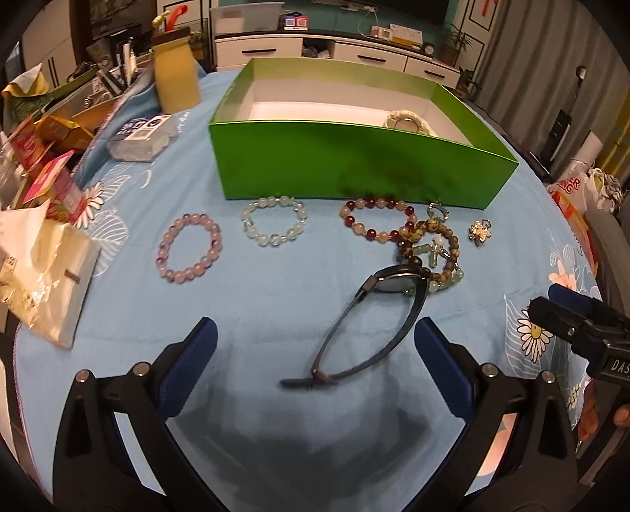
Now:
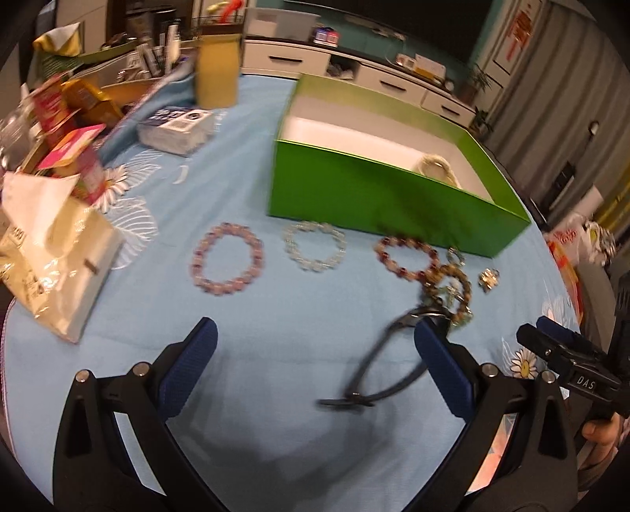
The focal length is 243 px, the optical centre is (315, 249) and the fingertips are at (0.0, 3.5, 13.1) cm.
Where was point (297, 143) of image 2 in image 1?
[237, 122]
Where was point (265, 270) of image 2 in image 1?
[222, 252]
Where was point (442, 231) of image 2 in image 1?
[419, 186]
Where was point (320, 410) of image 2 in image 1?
[286, 391]
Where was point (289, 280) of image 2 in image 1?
[246, 258]
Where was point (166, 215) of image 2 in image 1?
[135, 218]
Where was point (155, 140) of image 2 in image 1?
[124, 153]
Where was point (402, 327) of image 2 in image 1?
[366, 292]
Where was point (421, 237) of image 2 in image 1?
[395, 195]
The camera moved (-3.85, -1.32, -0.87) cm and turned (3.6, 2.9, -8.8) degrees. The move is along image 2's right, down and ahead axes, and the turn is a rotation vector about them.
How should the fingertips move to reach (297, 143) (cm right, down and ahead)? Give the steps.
Match in image 1: (237, 122)
Lens distortion: too large to triangulate
Depth by eye ≈ 14.4 cm
Right of the camera ≈ -1.1 cm
Down from the camera ≈ -6.8 cm
Offset = (right, down, depth) - fingertips = (-1.1, -6.8, 14.4) - (0.0, 3.5, 13.1) = (-1.1, -10.3, 1.3) cm
If I closed now, would that point be between the fingertips? no
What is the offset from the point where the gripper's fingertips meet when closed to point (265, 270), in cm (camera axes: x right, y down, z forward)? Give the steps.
Match in image 1: (222, 252)
Lens distortion: small
With the camera's turn undone = (222, 252) rotated by (-3.6, -2.9, 8.8) degrees = (207, 252)
Shift in x = 207 - 265 = -58 px
Pixels from centre = 207 - 315 = -108 px
Depth = (focal length * move right - pixels from centre * move ahead) / shift = (243 * (-3.85) - (-108) * (-0.87)) / (-58) = (-935.55 - 93.96) / (-58) = -1029.51 / (-58) = 17.8 cm
Right of the camera = (x - centre x) * depth / focal length = (265 - 315) * 17.8 / 243 = -3.7 cm
Down from the camera = (y - centre y) * depth / focal length = (270 - 249) * 17.8 / 243 = 1.5 cm
Offset = (right, down, depth) - fingertips = (-3.7, 1.5, 17.8) - (0.0, 3.5, 13.1) = (-3.7, -2.0, 4.7) cm
If I closed now, would that point be between the fingertips? no
